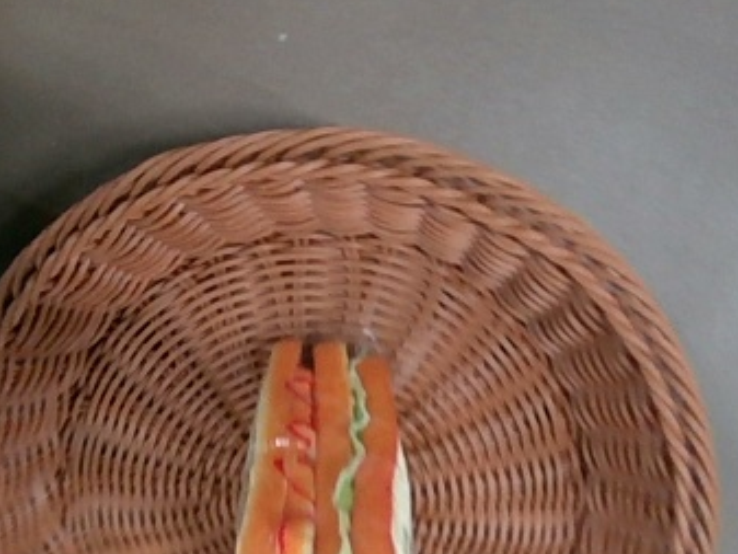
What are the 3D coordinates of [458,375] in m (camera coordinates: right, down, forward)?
(0.035, 0.039, 0.336)

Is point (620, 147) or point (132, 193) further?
point (620, 147)

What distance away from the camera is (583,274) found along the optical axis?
0.289 metres

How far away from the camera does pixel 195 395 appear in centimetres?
34.0

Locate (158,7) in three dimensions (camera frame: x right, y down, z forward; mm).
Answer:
(-81, -102, 331)

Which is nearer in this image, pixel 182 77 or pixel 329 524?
pixel 329 524

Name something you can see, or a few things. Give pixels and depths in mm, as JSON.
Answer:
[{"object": "basket", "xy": [99, 414], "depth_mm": 339}, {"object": "sandwich", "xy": [327, 504], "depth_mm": 255}]

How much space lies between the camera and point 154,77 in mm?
334

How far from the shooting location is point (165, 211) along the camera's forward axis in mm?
294

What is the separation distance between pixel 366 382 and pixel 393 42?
130mm

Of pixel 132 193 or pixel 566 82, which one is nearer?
pixel 132 193

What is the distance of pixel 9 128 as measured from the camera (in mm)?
335

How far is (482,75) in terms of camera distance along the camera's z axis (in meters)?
0.338

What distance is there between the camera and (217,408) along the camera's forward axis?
340 mm

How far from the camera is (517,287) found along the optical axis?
0.321 metres

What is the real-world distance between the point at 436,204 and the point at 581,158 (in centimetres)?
8.0

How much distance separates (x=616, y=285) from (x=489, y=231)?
0.151 feet

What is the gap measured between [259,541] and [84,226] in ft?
0.405
